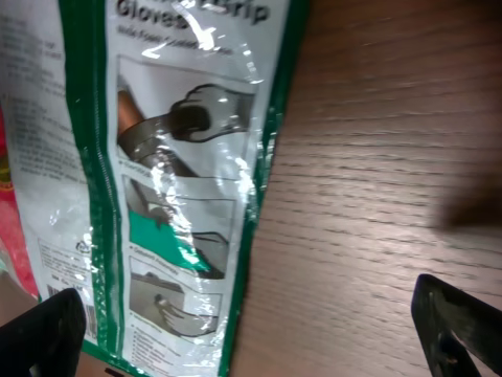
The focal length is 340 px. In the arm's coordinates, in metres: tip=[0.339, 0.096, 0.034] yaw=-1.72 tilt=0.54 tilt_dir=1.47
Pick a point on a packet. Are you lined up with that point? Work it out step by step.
Packet: pixel (143, 82)
Where the gripper would land: (302, 232)
Gap right in the image ≈ -0.050 m
Gap up in the image ≈ 0.055 m
Image right, in the arm's axes = (cos(yaw), sin(yaw)) = (cos(-1.72), sin(-1.72)) = (-0.149, -0.989)
Image up, in the arm's axes = (-sin(yaw), cos(yaw)) = (0.989, -0.149)
Move = gap right * image right + gap up * image up = -0.050 * (-0.149, -0.989) + 0.055 * (0.989, -0.149) = (0.062, 0.041) m
Target = tip + move = (0.339, 0.096) + (0.062, 0.041) = (0.401, 0.137) m
Length of the move = sqrt(0.062^2 + 0.041^2) = 0.074 m
Lined up (within 0.02 m)? 0.074 >= 0.02, so no
